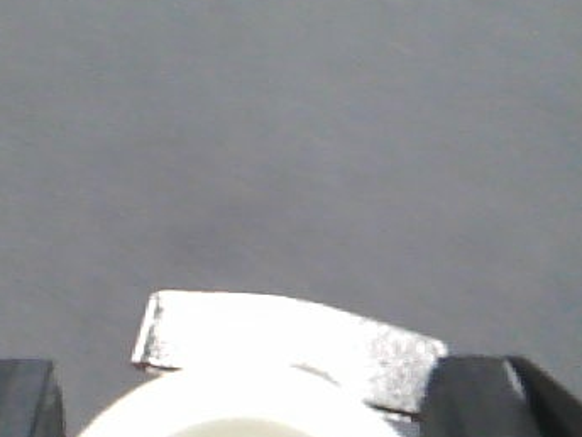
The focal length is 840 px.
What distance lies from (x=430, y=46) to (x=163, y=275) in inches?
11.22

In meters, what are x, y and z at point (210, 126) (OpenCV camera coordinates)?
(-0.056, -0.065, 0.580)

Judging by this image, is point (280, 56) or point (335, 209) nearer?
point (335, 209)

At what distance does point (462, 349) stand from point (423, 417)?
396 mm

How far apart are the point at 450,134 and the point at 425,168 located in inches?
1.53

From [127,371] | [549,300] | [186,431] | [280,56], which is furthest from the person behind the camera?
[280,56]

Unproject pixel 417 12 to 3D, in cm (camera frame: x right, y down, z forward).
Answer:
(9.9, -16.3, 66.6)

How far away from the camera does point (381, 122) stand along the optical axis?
59.4 cm

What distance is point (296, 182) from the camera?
0.556 meters

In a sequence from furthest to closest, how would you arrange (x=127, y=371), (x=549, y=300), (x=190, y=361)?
1. (x=549, y=300)
2. (x=127, y=371)
3. (x=190, y=361)

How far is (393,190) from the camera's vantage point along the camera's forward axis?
0.558 metres

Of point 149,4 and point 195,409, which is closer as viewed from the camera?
point 195,409

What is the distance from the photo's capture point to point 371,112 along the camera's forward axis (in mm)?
599

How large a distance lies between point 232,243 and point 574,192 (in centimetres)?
23.1

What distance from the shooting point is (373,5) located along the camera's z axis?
66.8 cm

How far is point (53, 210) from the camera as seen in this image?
528mm

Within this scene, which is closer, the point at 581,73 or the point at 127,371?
the point at 127,371

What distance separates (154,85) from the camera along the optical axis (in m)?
0.601

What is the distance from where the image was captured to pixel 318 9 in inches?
26.03

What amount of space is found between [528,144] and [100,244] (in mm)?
301

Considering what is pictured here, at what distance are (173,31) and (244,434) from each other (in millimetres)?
574

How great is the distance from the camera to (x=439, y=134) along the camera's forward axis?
592 millimetres

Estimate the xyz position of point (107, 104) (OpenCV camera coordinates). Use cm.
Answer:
(-13.0, -8.1, 58.6)
